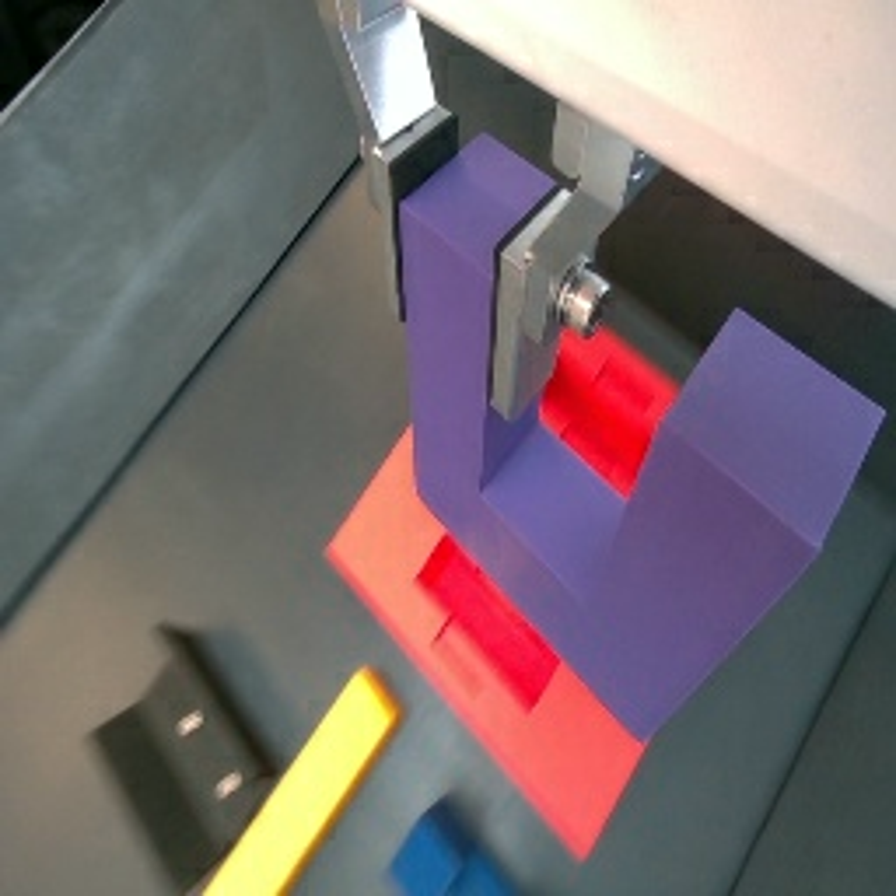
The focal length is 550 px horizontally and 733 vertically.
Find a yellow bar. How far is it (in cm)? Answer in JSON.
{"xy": [327, 771], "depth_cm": 38.0}
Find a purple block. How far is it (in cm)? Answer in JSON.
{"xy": [743, 484], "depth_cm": 9.3}
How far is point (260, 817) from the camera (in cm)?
37.9
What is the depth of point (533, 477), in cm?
17.0
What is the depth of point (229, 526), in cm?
48.2
